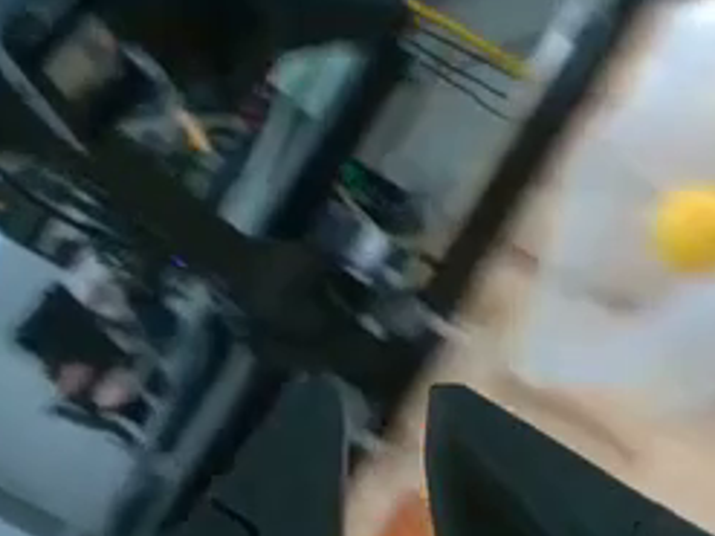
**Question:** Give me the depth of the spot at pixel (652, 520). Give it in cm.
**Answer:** 7.5

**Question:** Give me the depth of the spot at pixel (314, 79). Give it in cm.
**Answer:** 111.2

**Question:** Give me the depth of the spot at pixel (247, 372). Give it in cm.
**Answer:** 109.3

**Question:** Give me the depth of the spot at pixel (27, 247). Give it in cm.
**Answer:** 425.5

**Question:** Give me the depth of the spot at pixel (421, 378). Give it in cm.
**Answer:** 75.4

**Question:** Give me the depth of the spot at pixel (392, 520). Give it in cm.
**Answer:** 64.1

